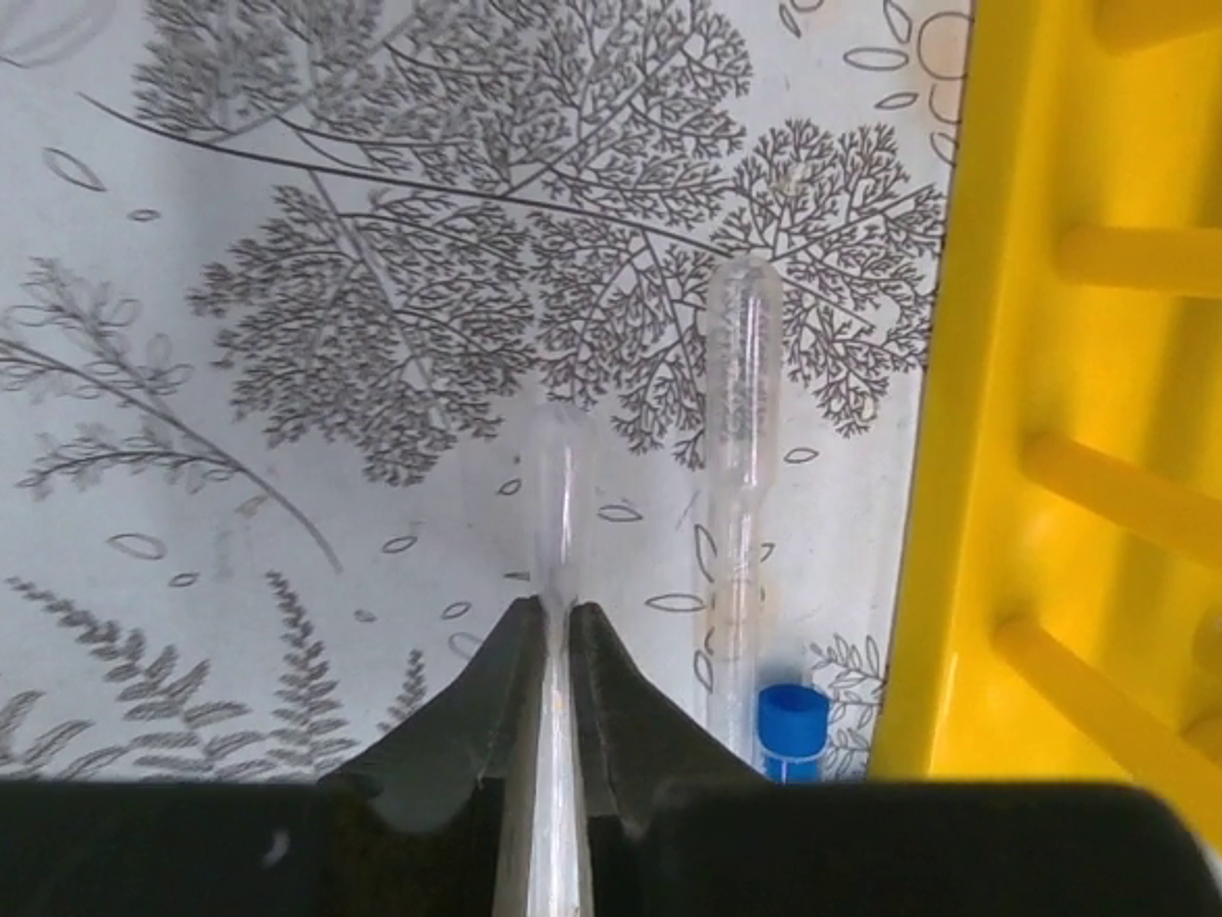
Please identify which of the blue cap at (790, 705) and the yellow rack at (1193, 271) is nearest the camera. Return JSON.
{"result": "yellow rack"}
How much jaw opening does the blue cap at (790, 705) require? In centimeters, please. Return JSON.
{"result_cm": 1.2}
